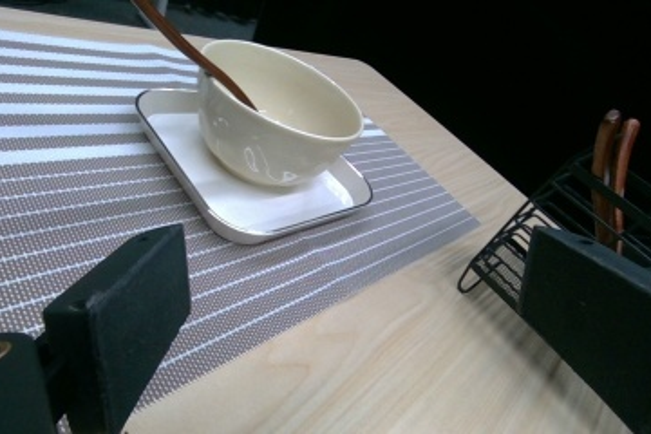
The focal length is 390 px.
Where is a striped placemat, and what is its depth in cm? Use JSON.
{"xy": [56, 185], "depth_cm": 21.6}
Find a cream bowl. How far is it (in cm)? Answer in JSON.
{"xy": [279, 143], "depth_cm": 24.0}
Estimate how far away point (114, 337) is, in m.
0.063
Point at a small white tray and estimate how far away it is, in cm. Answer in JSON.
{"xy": [252, 212], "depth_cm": 26.6}
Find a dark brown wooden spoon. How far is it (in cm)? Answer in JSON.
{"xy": [212, 67], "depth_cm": 23.2}
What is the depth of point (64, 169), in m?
0.226
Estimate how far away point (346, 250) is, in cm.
28.6
